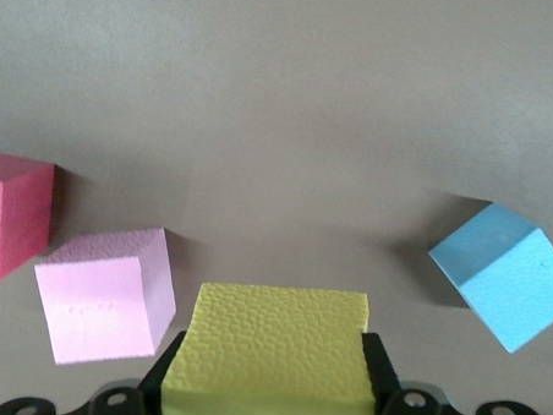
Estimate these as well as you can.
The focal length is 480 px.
Which is nearer to us in this shot, pixel column 206, row 203 or the yellow foam cube at column 268, row 364?
a: the yellow foam cube at column 268, row 364
b: pixel column 206, row 203
Answer: a
Camera distance of pixel column 189, row 173?
a: 32.4 centimeters
b: 17.4 centimeters
Answer: a
What's the depth to pixel column 455, row 86?
a: 18.7 centimeters
b: 11.3 centimeters
c: 50.7 centimeters
d: 30.8 centimeters
Answer: d
In this picture, how far from the camera is pixel column 74, row 305?
a: 214.5 centimeters
b: 28.4 centimeters
c: 109.3 centimeters
d: 55.7 centimeters
Answer: b
Compute the depth of pixel column 3, row 244 in camera coordinates.
a: 106.8 centimeters
b: 27.9 centimeters
c: 68.3 centimeters
d: 43.7 centimeters
Answer: b
For the log: distance between pixel column 74, row 305 and the yellow foam cube at column 268, row 364?
a: 8.8 centimeters
b: 19.2 centimeters
Answer: b
What's the range from the camera to pixel column 549, row 105?
a: 31.0 centimeters
b: 51.9 centimeters
Answer: a
